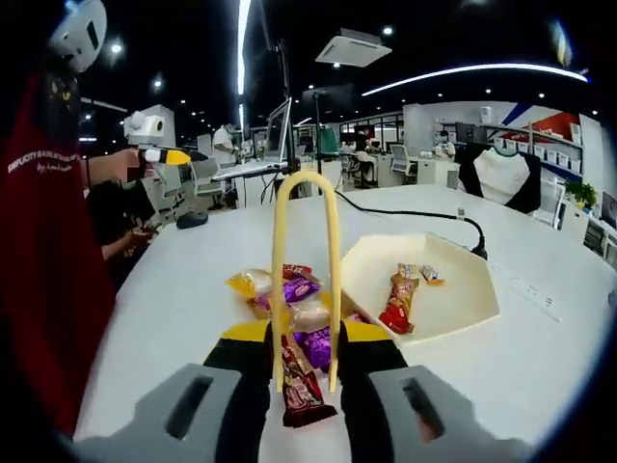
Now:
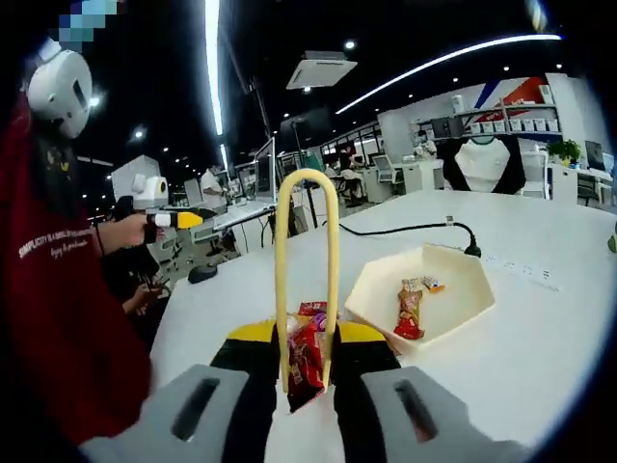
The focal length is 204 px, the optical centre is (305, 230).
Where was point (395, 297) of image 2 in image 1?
[388, 280]
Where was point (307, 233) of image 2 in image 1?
[309, 199]
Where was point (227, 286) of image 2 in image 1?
[216, 237]
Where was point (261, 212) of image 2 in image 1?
[265, 170]
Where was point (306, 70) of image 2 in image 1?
[338, 47]
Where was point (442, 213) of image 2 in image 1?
[453, 207]
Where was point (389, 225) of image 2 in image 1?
[396, 206]
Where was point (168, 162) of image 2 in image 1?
[184, 115]
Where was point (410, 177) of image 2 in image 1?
[424, 172]
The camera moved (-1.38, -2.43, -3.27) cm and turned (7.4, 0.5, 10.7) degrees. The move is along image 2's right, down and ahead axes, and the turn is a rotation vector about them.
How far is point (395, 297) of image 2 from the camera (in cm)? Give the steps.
In image 1: (388, 280)
Lens distortion: too large to triangulate
Depth by eye ~ 26.4 cm
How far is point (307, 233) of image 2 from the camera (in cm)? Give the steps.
In image 1: (309, 199)
Lens distortion: small
With the camera's turn undone = (309, 199) rotated by (-7.4, -0.5, -10.7) degrees = (304, 225)
Shift in y = 225 - 233 = -8 px, too small to triangulate
Depth by eye ~ 70.2 cm
